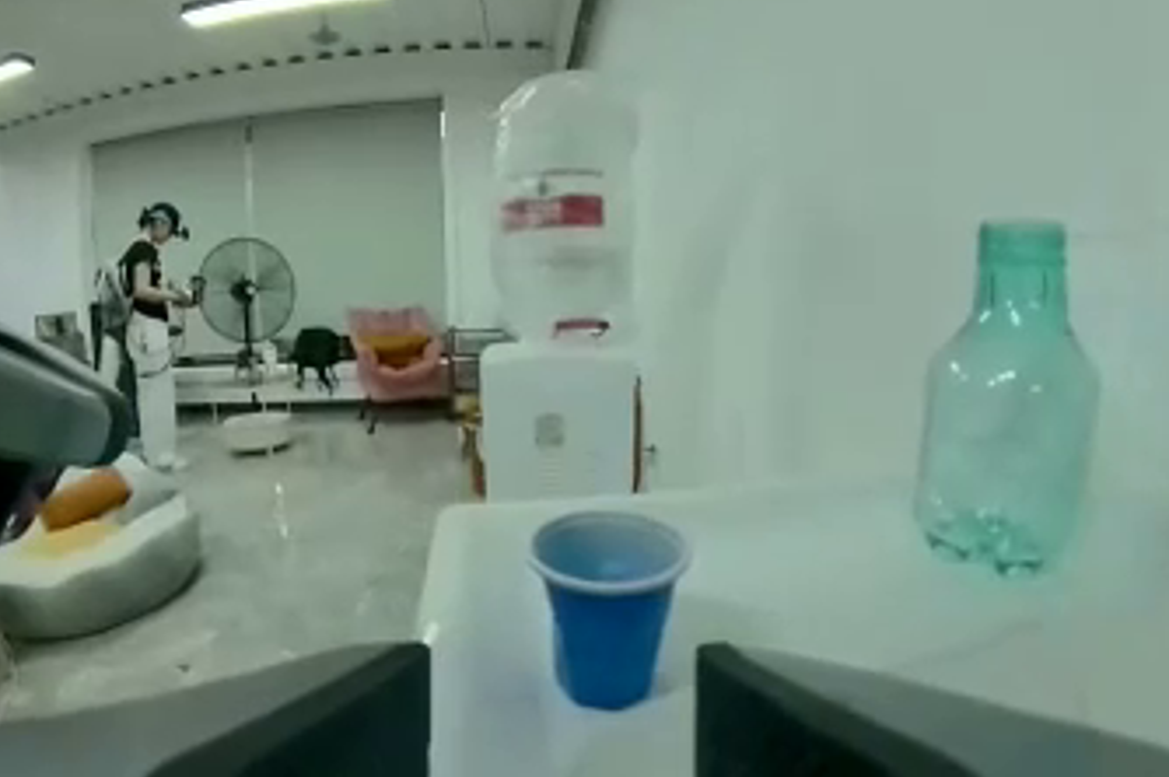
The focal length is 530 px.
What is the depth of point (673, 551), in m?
0.23
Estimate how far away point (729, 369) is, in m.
1.18
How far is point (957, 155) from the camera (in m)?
0.46
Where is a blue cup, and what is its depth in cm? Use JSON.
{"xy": [610, 607], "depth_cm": 20.9}
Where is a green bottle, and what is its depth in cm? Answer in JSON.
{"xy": [1009, 397], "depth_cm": 29.0}
